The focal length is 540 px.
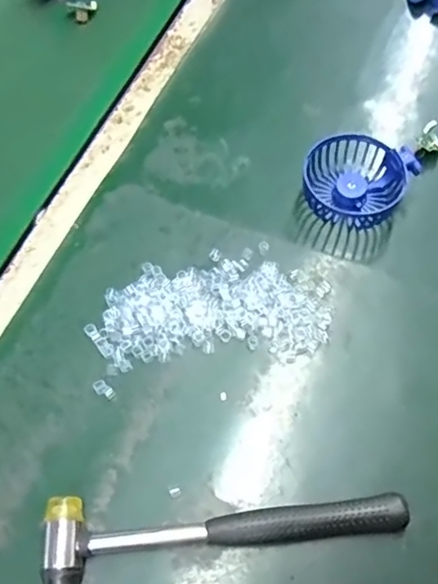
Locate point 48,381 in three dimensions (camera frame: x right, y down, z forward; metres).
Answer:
(-0.128, 0.069, 0.417)

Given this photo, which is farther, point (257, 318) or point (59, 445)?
point (257, 318)

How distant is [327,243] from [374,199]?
0.061 metres

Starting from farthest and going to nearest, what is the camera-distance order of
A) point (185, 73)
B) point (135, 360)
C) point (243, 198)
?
point (185, 73)
point (243, 198)
point (135, 360)

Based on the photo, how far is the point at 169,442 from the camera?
0.391 m

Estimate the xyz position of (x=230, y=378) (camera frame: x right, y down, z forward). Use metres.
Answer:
(0.009, 0.067, 0.414)

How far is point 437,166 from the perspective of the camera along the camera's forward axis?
1.721ft

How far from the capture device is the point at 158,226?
19.16 inches

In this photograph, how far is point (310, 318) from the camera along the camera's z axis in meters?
0.435

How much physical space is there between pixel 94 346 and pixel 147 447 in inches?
3.59

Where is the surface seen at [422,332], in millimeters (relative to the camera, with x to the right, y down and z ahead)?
(168, 33, 438)

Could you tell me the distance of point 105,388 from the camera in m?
0.411

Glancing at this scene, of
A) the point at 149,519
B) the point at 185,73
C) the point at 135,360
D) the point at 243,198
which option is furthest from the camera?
the point at 185,73

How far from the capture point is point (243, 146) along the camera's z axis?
1.773ft

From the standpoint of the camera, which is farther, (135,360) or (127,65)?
(127,65)

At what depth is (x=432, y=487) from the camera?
364mm

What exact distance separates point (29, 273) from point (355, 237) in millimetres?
280

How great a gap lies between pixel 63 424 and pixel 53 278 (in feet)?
0.414

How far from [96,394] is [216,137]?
10.85 inches

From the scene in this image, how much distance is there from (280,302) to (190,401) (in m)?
0.108

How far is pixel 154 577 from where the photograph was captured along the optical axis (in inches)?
13.65

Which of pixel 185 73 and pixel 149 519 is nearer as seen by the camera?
pixel 149 519

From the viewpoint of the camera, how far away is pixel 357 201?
486mm
